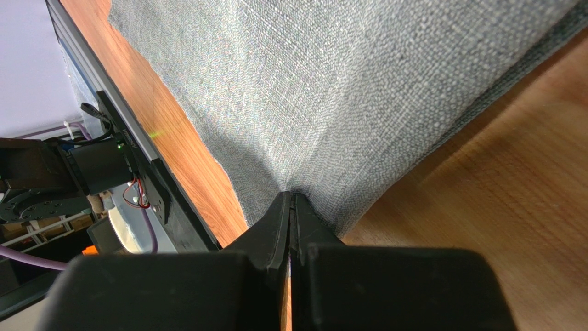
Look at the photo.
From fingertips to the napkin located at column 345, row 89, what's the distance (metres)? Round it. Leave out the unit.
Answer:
0.07
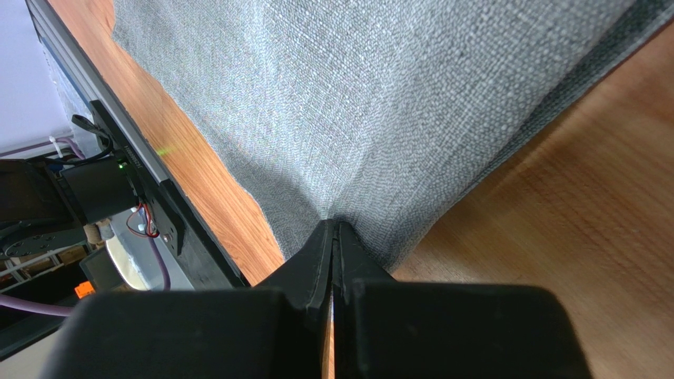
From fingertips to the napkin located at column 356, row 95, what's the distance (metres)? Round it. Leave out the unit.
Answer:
0.06
